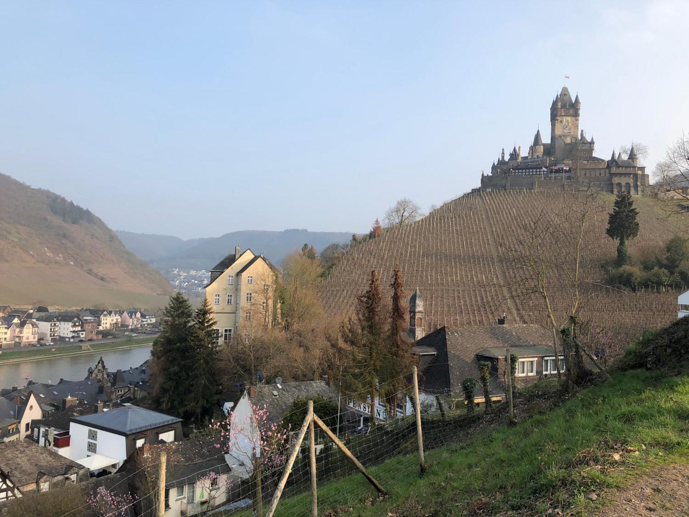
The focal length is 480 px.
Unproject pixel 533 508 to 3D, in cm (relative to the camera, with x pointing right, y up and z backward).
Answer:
(220, -291, -560)

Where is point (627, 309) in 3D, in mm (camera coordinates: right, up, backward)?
(25259, -4572, -42938)

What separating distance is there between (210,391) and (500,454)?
1263 inches

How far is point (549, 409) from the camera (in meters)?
10.2

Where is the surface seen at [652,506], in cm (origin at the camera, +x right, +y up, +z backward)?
(338, -271, -527)

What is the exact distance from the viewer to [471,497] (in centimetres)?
673

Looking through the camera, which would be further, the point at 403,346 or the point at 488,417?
the point at 403,346

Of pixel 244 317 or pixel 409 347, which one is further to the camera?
pixel 244 317

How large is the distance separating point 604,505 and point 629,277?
5603cm

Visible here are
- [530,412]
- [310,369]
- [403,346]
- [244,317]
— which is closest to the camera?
[530,412]

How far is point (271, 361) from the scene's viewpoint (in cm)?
3653

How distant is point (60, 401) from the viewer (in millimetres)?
49844

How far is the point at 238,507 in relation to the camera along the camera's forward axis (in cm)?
1805

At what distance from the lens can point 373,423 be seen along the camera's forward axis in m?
19.9

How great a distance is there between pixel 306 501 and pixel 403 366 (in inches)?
522

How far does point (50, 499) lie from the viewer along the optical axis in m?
17.3

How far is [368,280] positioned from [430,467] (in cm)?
5049

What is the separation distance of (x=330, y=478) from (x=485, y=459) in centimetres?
624

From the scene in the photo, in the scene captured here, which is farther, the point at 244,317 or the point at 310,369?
the point at 244,317

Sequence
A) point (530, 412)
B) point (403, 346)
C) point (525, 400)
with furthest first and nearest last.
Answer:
point (403, 346) → point (525, 400) → point (530, 412)

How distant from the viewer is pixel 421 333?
108ft

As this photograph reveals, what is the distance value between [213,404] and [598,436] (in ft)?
111

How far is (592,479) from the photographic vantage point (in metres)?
5.76
